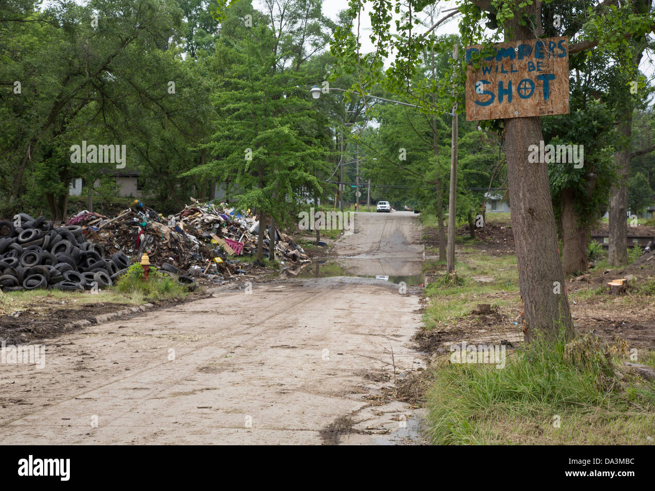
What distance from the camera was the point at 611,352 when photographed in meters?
6.98

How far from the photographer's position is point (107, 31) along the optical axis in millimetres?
24120

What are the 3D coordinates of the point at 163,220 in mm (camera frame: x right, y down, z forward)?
(-8257, -1278, 29060)

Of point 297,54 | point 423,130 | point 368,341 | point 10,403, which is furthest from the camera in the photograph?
point 297,54

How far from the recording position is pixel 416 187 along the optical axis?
3201 cm

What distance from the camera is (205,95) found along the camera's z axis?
27.4 meters

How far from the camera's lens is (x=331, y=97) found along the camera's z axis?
1882 inches

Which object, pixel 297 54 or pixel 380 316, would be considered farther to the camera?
pixel 297 54

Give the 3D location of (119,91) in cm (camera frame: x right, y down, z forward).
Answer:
(-921, -681, 2560)

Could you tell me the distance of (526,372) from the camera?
616cm

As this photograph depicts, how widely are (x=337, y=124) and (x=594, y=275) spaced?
19671mm

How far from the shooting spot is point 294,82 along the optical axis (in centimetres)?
2995

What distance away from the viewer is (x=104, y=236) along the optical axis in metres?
24.8

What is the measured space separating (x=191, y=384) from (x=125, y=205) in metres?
43.9

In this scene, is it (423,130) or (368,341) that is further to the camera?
(423,130)

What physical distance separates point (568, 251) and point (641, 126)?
4056 centimetres

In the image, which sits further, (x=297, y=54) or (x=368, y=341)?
(x=297, y=54)

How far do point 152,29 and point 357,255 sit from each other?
2276 centimetres

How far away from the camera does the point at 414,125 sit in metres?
31.5

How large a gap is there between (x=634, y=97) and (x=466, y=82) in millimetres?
16123

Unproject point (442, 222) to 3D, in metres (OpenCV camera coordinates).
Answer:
(6.62, -1.32, 33.45)

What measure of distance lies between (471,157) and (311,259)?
41.9 feet

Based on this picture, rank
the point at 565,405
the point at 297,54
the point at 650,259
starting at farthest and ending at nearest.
the point at 297,54 > the point at 650,259 > the point at 565,405
